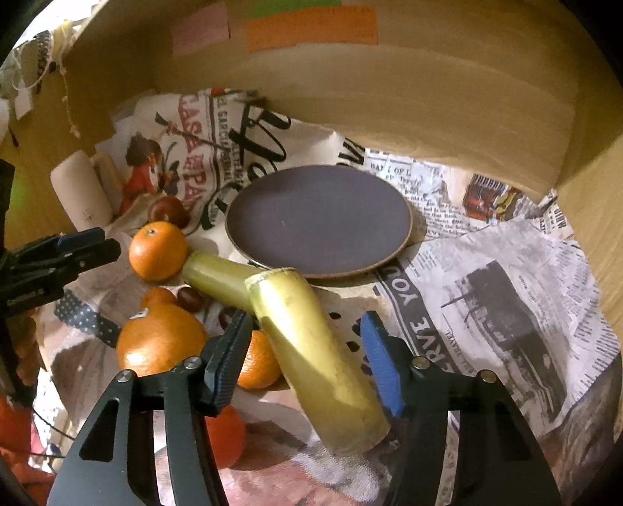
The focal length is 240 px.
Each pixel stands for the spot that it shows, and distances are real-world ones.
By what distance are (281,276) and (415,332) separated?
111 mm

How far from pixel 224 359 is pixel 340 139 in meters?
0.322

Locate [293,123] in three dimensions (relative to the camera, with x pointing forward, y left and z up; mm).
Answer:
(285, 15, 179)

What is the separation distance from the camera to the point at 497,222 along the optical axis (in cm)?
25.1

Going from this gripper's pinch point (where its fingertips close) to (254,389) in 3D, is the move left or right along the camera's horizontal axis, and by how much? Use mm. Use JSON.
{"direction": "left", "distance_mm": 34}

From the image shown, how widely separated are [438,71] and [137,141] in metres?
0.460

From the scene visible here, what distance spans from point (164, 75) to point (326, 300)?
545 mm

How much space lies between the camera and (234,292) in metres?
0.168

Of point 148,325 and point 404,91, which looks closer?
point 148,325

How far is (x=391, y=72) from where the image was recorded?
0.775ft

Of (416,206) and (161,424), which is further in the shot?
(416,206)

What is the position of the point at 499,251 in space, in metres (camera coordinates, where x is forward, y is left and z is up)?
(0.212, -0.227, 0.007)

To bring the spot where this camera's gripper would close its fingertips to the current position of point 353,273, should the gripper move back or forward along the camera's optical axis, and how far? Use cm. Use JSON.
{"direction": "forward", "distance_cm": 5.1}

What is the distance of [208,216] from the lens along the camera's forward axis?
0.923 ft

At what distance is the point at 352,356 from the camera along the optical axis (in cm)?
11.4

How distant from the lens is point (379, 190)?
0.882 feet

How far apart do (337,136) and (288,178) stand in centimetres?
9.7

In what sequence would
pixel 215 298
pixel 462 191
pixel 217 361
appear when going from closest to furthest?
pixel 217 361 → pixel 215 298 → pixel 462 191

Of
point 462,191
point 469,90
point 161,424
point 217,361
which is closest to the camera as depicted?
point 217,361

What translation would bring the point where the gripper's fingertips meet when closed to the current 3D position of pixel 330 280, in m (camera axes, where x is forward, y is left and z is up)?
(0.070, -0.021, 0.018)

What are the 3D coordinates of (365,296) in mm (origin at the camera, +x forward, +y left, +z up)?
(183, -48, -31)

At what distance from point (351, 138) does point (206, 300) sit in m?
0.304

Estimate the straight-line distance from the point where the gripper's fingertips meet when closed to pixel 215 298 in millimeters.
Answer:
89

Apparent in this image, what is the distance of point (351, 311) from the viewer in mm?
176

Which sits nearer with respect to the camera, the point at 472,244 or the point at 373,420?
the point at 373,420

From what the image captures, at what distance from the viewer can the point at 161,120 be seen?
27.0 cm

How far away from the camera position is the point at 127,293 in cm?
19.2
